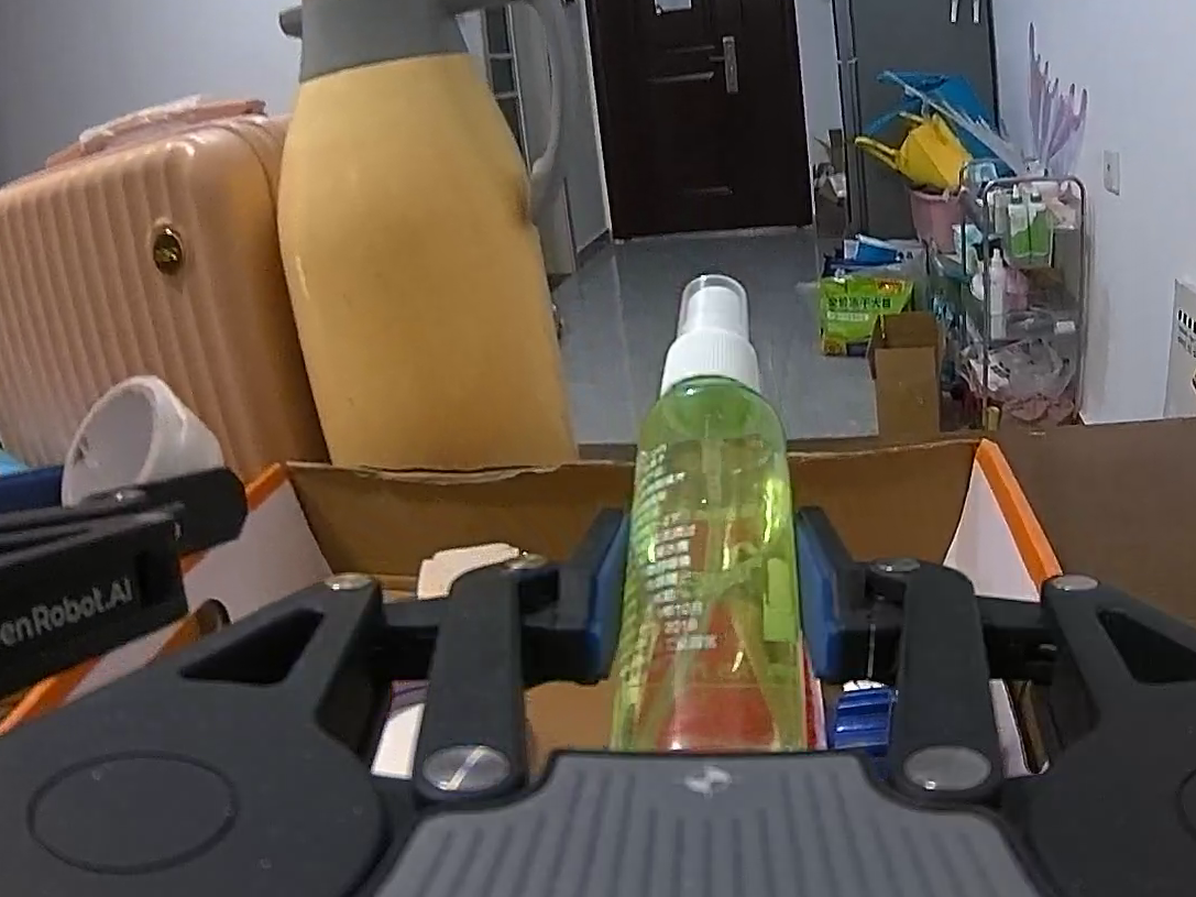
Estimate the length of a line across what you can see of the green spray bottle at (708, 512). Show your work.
Real size ≈ 2.7 cm
Edge pixels: (631, 512), (793, 512)
Size in the image = 793 - 631 = 162 px
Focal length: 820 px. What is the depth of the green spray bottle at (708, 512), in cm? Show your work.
Depth = focal length · real size / size in the image = 820 · 2.7 / 162 = 13.7 cm
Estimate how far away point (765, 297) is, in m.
3.535
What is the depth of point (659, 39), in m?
4.382
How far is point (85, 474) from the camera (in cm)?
16.8
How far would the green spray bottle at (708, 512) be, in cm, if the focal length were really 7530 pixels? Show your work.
Depth = focal length · real size / size in the image = 7530 · 2.7 / 162 = 125.5 cm
